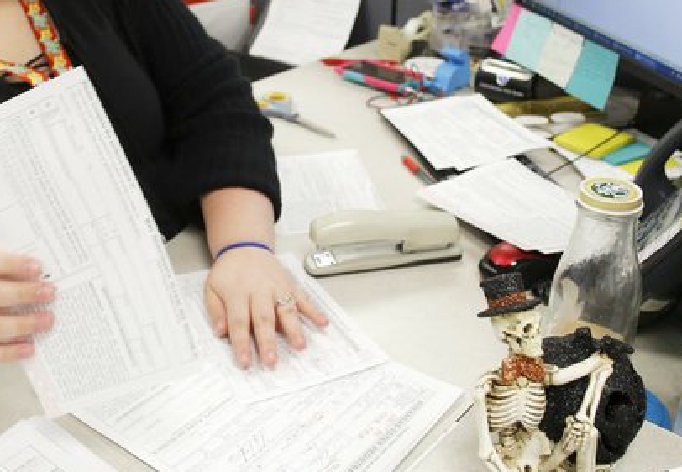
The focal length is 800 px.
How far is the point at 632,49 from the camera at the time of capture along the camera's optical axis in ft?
3.59

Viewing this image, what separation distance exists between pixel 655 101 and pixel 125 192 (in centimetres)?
86

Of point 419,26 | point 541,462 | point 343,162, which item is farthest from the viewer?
point 419,26

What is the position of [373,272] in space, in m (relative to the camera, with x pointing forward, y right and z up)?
(0.89, 0.03, -0.04)

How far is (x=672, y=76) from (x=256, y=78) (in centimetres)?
92

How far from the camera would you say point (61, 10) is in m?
0.96

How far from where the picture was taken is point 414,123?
48.5 inches

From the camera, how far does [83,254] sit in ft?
2.16

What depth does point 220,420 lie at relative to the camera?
669 mm

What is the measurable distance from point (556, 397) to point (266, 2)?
1459 millimetres

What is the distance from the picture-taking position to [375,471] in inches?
24.5

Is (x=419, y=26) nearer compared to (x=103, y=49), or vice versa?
(x=103, y=49)

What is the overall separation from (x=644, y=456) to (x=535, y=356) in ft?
0.49

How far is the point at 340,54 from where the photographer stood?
1.61 meters

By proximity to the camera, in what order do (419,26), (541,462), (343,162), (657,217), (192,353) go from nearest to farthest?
(541,462) < (192,353) < (657,217) < (343,162) < (419,26)

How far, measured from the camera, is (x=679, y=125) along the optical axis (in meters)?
0.86

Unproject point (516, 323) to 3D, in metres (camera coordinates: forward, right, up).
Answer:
(0.54, 0.11, -0.06)

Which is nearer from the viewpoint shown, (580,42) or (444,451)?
(444,451)

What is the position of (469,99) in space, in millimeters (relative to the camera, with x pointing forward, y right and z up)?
(1305, 207, 222)

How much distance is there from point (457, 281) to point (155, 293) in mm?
340

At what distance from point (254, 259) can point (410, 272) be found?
0.17 metres

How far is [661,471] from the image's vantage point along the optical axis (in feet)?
1.97
